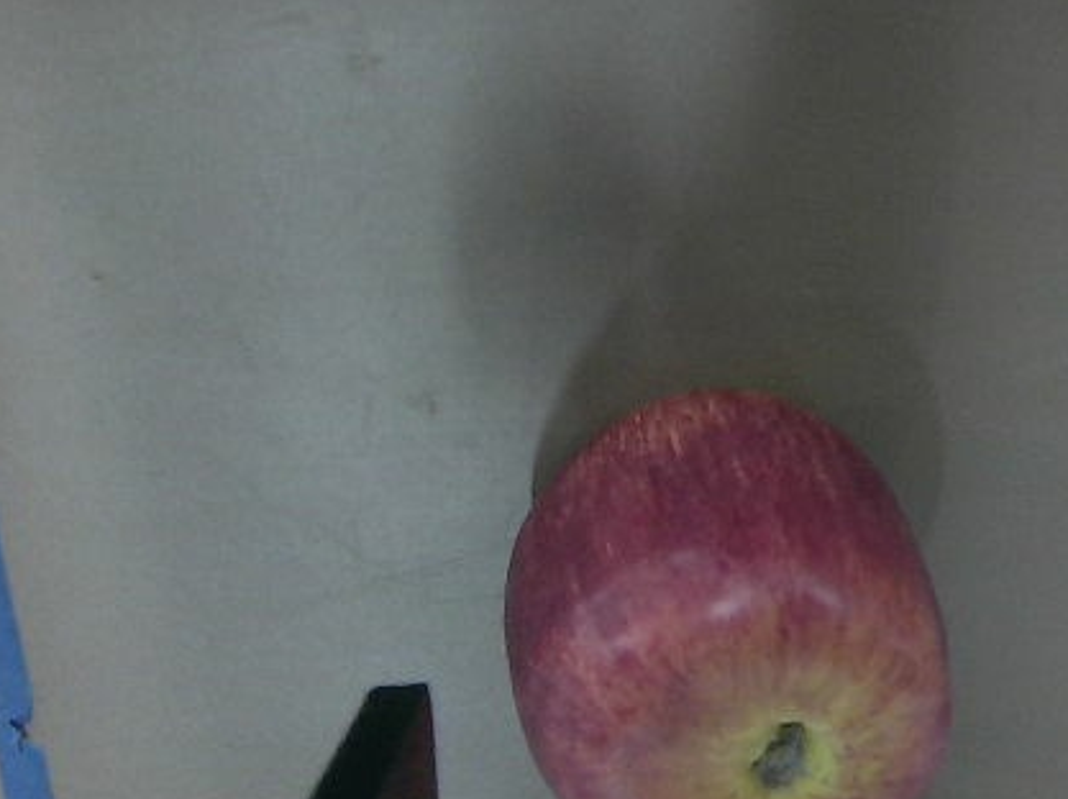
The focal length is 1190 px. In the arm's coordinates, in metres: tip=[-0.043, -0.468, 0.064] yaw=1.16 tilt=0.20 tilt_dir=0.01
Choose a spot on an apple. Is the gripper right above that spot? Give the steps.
Apple: pixel (731, 685)
Spot straight below the gripper: (772, 640)
Gap right in the image ~ -0.006 m
Gap up in the image ~ -0.007 m
Image right, in the arm's axes = (cos(yaw), sin(yaw)) = (cos(1.16), sin(1.16)) = (0.399, 0.917)
Image up, in the arm's axes = (-sin(yaw), cos(yaw)) = (-0.917, 0.399)
Move = gap right * image right + gap up * image up = -0.006 * (0.399, 0.917) + (-0.007) * (-0.917, 0.399) = (0.004, -0.008) m
Goal = tip + move = (-0.043, -0.468) + (0.004, -0.008) = (-0.039, -0.476) m
Length of the move = sqrt(0.004**2 + (-0.008)**2) = 0.009 m
Lined up (within 0.02 m)? 0.009 < 0.02, so yes
